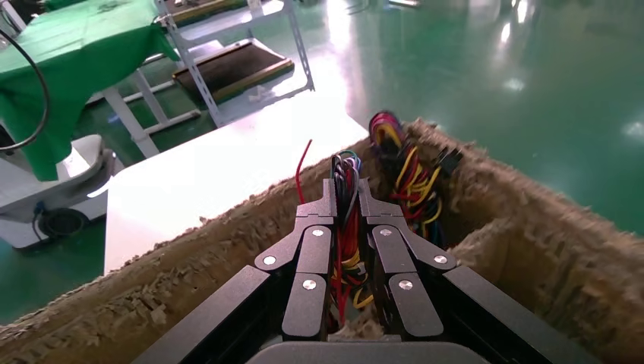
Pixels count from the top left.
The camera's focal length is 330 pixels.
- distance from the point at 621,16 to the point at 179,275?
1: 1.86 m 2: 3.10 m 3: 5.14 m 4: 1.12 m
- 2
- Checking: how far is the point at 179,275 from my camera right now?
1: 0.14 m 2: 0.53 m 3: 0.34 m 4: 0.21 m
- 4
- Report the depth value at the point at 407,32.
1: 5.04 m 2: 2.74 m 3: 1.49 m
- 2
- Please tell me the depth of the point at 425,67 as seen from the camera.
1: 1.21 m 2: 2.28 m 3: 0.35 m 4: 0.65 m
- 2
